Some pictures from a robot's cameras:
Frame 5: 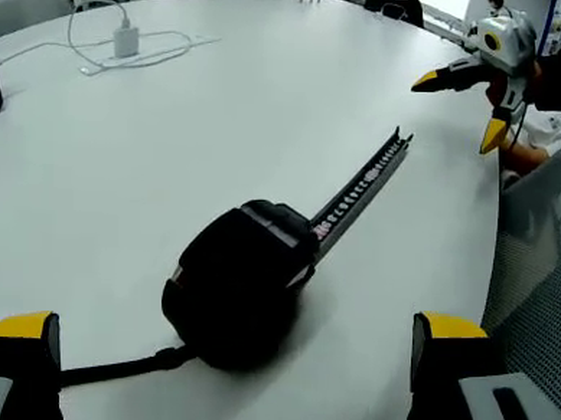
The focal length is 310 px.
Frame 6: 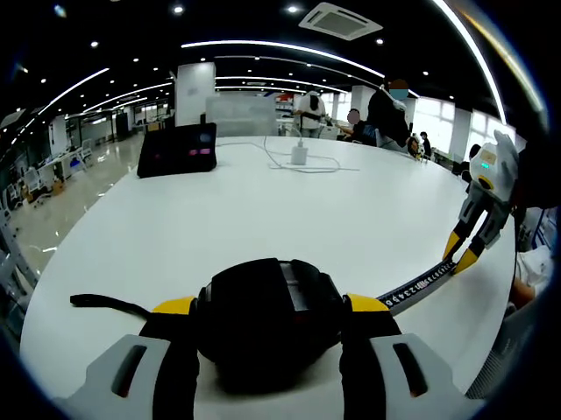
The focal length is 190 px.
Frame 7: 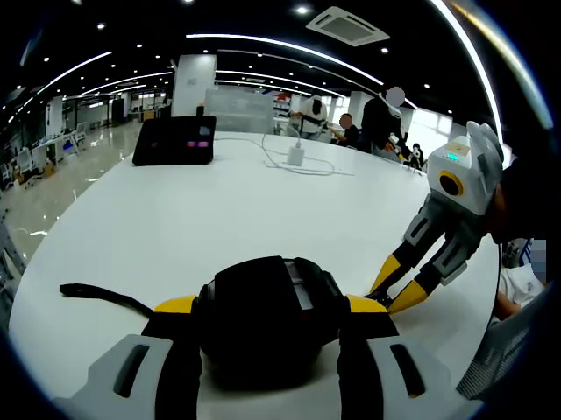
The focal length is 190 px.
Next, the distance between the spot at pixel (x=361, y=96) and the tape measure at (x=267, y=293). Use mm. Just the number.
6859
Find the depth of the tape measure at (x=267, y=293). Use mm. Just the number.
75
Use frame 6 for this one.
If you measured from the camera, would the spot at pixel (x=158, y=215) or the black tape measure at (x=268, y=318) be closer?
black tape measure at (x=268, y=318)
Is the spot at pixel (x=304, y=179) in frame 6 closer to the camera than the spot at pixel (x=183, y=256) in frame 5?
Nope
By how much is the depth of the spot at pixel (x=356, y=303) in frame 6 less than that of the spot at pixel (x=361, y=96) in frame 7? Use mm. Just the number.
4775
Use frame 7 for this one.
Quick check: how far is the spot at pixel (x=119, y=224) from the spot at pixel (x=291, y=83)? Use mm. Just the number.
6754
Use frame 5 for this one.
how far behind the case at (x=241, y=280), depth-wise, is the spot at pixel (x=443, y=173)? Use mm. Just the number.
234
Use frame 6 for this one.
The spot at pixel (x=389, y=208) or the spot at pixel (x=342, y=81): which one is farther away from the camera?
spot at pixel (x=342, y=81)
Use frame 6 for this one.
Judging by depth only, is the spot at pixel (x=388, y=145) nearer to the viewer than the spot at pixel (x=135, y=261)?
Nope
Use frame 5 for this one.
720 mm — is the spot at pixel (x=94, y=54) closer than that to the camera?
Yep
